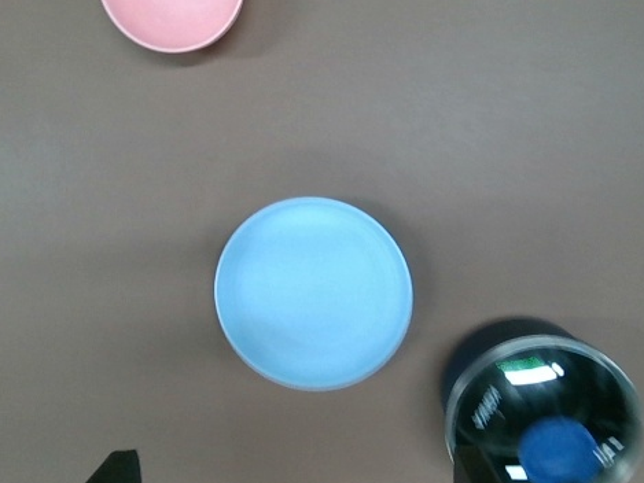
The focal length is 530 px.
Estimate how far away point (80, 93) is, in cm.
53.9
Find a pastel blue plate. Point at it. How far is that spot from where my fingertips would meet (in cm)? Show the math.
Where the fingertips would meet: pixel (298, 457), depth ≈ 16.4 cm
Pastel blue plate: pixel (312, 286), depth ≈ 54.8 cm
Ahead = object depth - fingertip depth = 54.8 - 16.4 = 38.4 cm
Right of the fingertips ≈ -1.0 cm
Down from the fingertips ≈ -3.7 cm
Total distance = sqrt(ahead^2 + right^2 + down^2) = sqrt(38.4^2 + (-1.0)^2 + (-3.7)^2) = 38.6 cm
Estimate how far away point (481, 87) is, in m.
0.504
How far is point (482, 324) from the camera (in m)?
0.545
